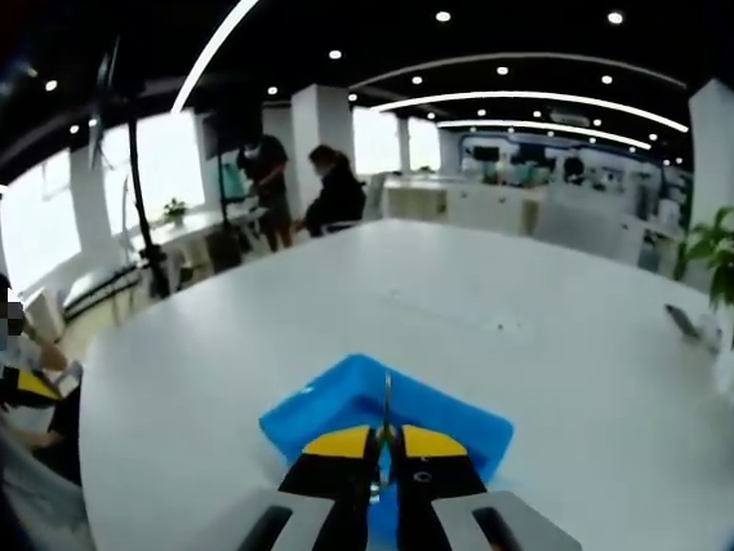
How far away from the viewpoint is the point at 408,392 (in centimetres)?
22.7

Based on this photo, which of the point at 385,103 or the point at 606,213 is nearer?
the point at 606,213

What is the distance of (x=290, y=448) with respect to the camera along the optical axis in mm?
198

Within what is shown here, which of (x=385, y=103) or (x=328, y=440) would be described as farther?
(x=385, y=103)

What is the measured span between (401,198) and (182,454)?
3549 mm

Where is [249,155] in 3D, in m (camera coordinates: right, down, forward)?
(-1.034, -1.058, 2.080)

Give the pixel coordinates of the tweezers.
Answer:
(387, 403)

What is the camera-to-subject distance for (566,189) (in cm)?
116.8

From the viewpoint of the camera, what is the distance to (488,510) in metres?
0.04

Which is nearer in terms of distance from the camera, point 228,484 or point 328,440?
point 328,440

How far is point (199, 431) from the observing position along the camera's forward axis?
225 mm

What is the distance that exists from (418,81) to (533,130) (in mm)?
2445

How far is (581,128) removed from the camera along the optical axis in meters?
3.31

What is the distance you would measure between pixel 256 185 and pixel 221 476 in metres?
2.38

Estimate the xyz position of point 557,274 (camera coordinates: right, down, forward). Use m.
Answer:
(0.443, -0.010, 0.527)

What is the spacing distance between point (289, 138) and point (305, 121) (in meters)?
0.64

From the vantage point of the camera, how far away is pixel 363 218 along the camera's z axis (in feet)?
6.23

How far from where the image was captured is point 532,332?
13.69 inches
